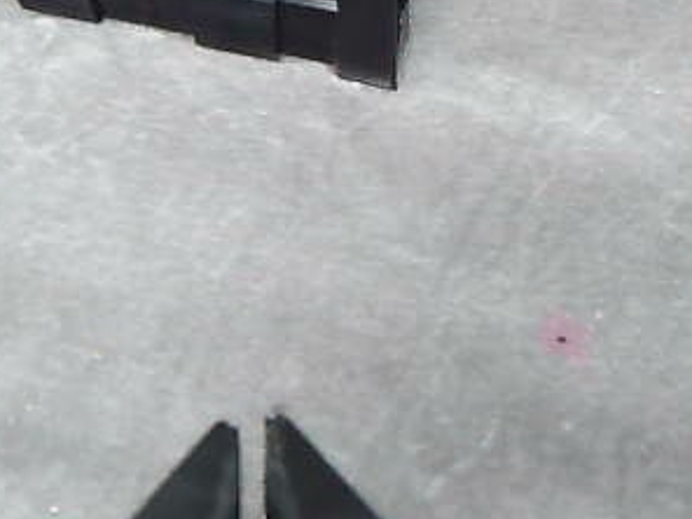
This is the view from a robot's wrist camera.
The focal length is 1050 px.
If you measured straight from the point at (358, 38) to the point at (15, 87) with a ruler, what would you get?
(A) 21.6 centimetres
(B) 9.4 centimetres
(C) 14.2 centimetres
(B) 9.4 centimetres

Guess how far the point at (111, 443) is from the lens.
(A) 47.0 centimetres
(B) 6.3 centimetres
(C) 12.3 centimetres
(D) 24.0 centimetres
(D) 24.0 centimetres

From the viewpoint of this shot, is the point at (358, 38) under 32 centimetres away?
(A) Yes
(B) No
(A) Yes

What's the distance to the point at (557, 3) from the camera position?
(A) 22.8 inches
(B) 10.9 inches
(B) 10.9 inches

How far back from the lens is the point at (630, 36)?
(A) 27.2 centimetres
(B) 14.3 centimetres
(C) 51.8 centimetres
(A) 27.2 centimetres

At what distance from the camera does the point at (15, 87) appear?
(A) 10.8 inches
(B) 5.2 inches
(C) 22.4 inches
(A) 10.8 inches

